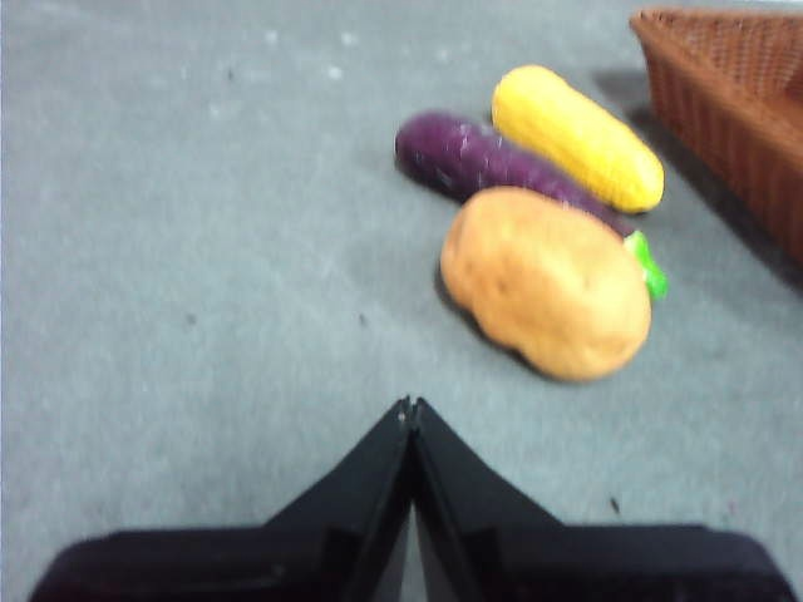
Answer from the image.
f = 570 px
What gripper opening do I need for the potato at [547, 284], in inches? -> 2.5 in
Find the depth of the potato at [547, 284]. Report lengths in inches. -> 8.3 in
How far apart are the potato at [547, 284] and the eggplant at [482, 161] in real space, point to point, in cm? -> 11.5 cm
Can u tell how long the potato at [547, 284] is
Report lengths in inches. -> 3.5 in
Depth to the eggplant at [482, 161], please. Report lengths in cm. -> 30.1 cm
